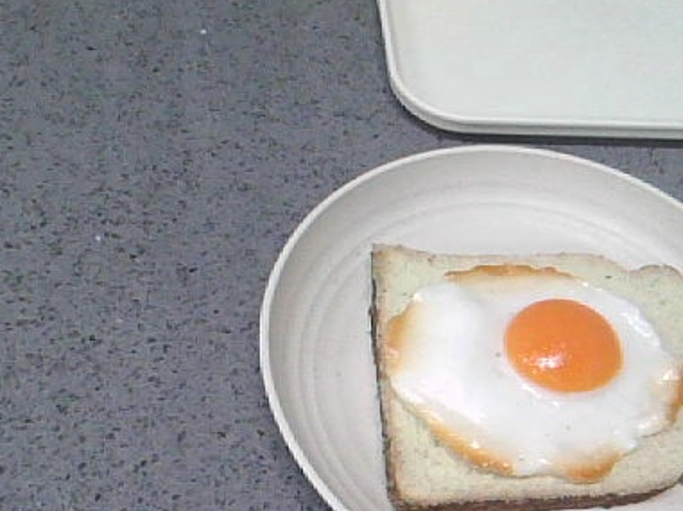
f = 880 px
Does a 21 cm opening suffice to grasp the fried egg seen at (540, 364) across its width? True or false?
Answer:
true
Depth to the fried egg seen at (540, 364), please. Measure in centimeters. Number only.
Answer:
30.4
